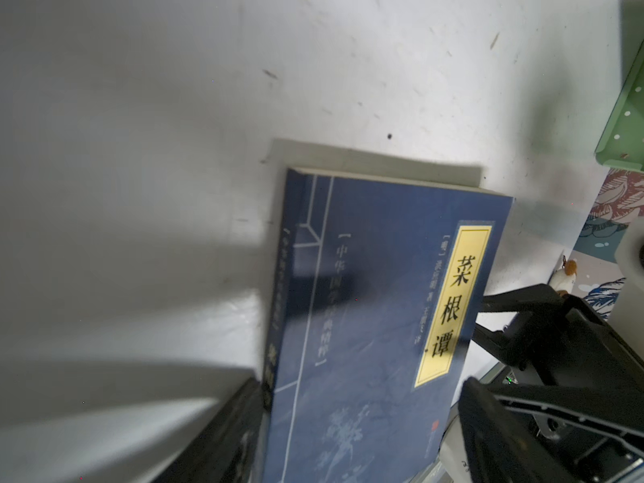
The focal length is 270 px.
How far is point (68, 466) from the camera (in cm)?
6.3
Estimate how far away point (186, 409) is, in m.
0.079
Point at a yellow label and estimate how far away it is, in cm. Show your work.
Position in the image: (471, 240)
Edges: (429, 380), (476, 225)
Size in pixels = sqrt((476 - 429)^2 + (380 - 225)^2) = 162 px
Physical size ≈ 8.5 cm
Depth = focal length * physical size / size in pixels = 270 * 8.5 / 162 = 14.2 cm
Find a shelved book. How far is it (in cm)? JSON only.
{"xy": [389, 247], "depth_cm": 9.8}
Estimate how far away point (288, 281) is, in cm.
7.7
